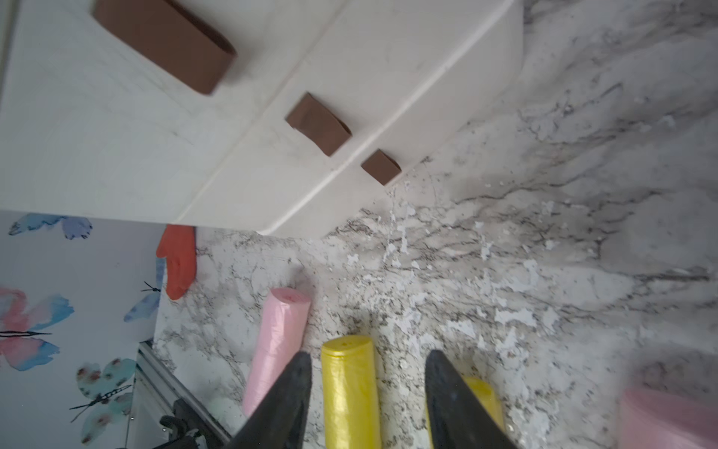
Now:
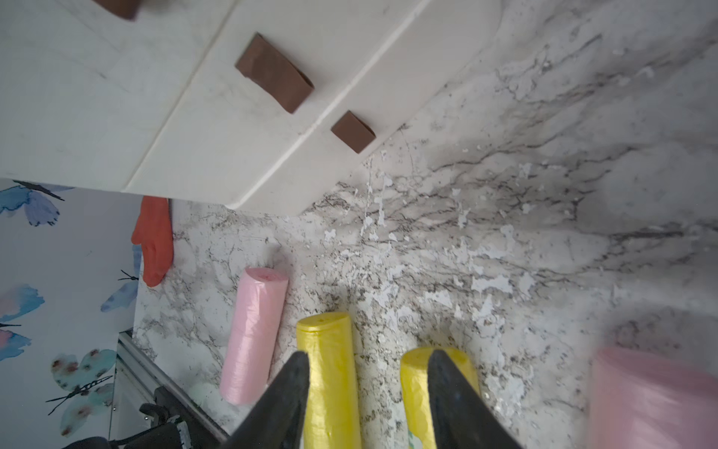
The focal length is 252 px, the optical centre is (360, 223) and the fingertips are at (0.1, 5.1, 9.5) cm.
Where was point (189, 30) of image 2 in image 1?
[251, 95]
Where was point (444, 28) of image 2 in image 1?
[471, 77]
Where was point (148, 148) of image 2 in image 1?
[200, 188]
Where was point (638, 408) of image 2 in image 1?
out of view
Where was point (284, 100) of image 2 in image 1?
[324, 145]
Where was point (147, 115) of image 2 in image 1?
[204, 162]
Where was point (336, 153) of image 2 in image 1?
[362, 185]
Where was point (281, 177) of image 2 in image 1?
[311, 207]
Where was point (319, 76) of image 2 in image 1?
[355, 122]
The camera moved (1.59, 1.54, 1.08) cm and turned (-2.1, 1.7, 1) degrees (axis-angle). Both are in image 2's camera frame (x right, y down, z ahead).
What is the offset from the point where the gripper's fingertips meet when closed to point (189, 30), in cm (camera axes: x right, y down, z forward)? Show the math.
In image 1: (251, 95)
Lens distortion: small
With the camera's turn undone = (251, 95) rotated by (2.1, -1.7, -1) degrees = (237, 83)
Shift in y = 83 − 30 = 53 px
Pixels from centre = 83 − 223 = -140 px
Depth = (focal length × move down − pixels from centre × move ahead) ÷ shift = (252 × 1.54 − (-140) × 1.08) ÷ 53 = (388.08 − (-151.2)) ÷ 53 = 539.28 ÷ 53 = 10.2 cm
Right of the camera ≈ -7.0 cm
Down from the camera ≈ -7.3 cm
Offset = (right, down, depth) − fingertips = (-7.0, -7.3, 10.2) − (0.1, 5.1, 9.5) = (-7.1, -12.4, 0.7) cm
Between the fingers? no
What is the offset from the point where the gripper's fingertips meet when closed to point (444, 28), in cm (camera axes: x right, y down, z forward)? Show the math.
In image 1: (471, 77)
Lens distortion: small
With the camera's turn undone = (471, 77) rotated by (2.1, -1.7, -1) degrees = (462, 64)
Shift in y = 64 − 28 = 36 px
Pixels from centre = 64 − 223 = -159 px
Depth = (focal length × move down − pixels from centre × move ahead) ÷ shift = (252 × 1.54 − (-159) × 1.08) ÷ 36 = (388.08 − (-171.72)) ÷ 36 = 559.8 ÷ 36 = 15.5 cm
Right of the camera ≈ 5.2 cm
Down from the camera ≈ -11.1 cm
Offset = (right, down, depth) − fingertips = (5.2, -11.1, 15.5) − (0.1, 5.1, 9.5) = (5.1, -16.2, 6.0) cm
Between the fingers? no
